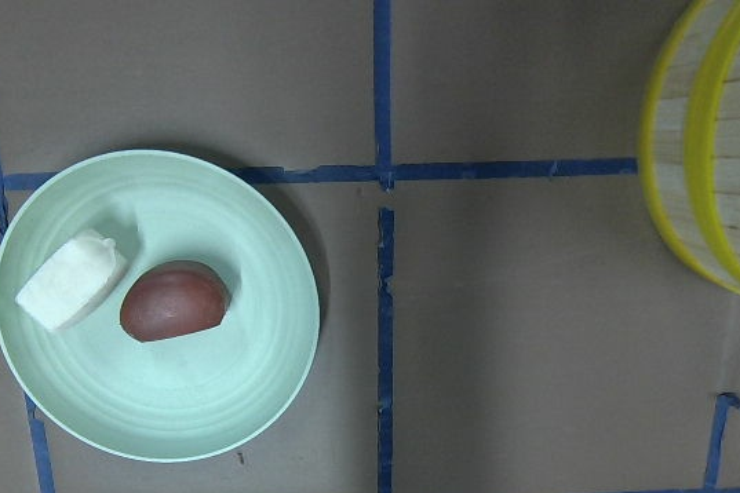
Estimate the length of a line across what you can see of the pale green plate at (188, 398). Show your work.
Physical size ≈ 19.9 cm
Edges: (156, 152), (156, 460)
Apparent size = 460 - 152 = 308 px
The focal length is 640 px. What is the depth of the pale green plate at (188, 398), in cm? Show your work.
Distance from the camera = focal length × physical size / apparent size = 640 × 19.9 / 308 = 41.4 cm
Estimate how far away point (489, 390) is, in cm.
44.6
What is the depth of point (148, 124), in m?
0.387
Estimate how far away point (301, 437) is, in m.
0.452
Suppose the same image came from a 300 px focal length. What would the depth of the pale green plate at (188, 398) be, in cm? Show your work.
Distance from the camera = focal length × physical size / apparent size = 300 × 19.9 / 308 = 19.4 cm
